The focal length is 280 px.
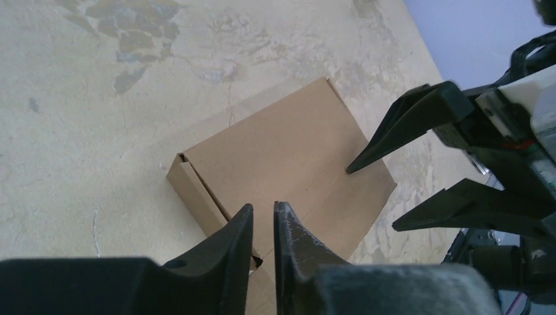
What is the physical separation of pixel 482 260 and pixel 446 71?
1.292 ft

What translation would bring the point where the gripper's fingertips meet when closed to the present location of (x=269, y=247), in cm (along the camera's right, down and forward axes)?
(-0.1, 4.0, 5.9)

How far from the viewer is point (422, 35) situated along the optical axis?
61.1 centimetres

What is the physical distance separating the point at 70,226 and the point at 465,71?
69.7 cm

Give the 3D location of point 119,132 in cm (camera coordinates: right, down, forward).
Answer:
(-12.7, -2.1, 22.0)

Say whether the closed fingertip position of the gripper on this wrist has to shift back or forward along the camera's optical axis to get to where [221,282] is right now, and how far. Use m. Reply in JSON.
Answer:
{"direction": "back", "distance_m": 0.087}

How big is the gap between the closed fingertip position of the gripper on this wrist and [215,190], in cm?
6.2

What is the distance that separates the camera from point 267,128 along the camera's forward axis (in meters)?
0.236

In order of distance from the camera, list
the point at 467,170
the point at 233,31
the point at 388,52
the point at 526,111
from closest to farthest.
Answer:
the point at 526,111
the point at 233,31
the point at 388,52
the point at 467,170

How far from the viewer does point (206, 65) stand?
278 millimetres

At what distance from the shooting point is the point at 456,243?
0.447 metres

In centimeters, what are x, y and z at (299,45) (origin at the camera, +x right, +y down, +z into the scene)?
(2.4, -14.5, 36.2)

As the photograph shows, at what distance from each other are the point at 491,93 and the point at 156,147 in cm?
23.7

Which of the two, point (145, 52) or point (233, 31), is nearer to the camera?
point (145, 52)

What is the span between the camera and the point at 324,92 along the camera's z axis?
0.287 m

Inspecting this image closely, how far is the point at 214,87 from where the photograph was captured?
277mm

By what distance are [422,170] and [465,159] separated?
16.2 centimetres

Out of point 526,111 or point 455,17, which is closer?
point 526,111

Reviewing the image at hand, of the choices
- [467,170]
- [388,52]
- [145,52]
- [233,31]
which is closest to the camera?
[145,52]

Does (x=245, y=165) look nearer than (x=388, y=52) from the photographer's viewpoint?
Yes

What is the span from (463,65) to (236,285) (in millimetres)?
679

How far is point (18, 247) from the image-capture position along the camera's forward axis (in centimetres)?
17.3

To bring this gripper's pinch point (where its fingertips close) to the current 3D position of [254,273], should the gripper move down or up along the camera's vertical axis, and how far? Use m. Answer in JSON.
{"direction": "down", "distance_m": 0.057}

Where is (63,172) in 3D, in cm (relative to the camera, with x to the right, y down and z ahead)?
(-15.1, 1.0, 19.4)

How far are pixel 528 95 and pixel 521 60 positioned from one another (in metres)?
0.052

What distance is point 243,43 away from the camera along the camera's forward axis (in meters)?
0.312

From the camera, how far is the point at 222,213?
19.9cm
